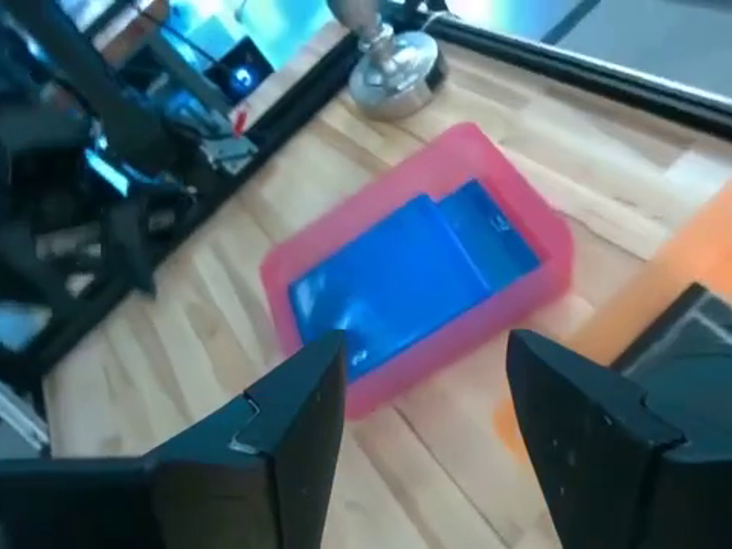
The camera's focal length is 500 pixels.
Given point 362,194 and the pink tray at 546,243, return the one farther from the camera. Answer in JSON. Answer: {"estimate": "point 362,194"}
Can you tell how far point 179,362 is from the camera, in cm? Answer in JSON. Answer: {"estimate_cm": 59.8}
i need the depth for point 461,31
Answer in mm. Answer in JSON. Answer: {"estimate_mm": 637}
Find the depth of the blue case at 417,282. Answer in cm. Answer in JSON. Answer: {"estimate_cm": 44.8}
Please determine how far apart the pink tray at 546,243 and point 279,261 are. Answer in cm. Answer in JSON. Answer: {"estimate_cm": 26.0}
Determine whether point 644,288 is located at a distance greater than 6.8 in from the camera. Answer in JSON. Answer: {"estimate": true}
